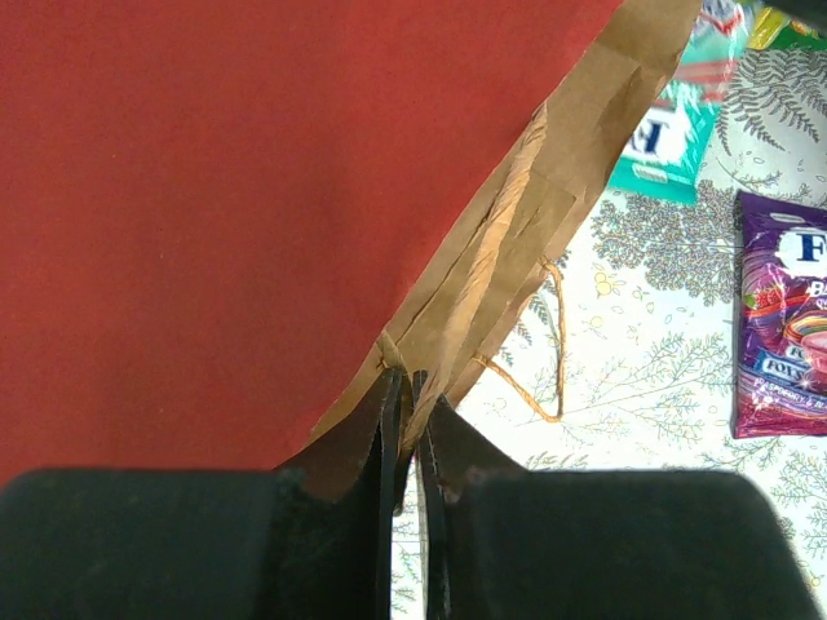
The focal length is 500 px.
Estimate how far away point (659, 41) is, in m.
0.233
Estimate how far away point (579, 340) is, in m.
0.344
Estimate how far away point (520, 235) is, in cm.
29.8
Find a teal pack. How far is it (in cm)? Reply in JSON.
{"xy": [659, 164], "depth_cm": 32.9}
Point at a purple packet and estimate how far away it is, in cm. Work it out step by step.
Position in the image: (782, 355)
Edges: (781, 202), (781, 434)
Apparent size = 434 - 202 = 232 px
Physical size ≈ 16.5 cm
Depth = focal length · physical size / apparent size = 500 · 16.5 / 232 = 35.6 cm
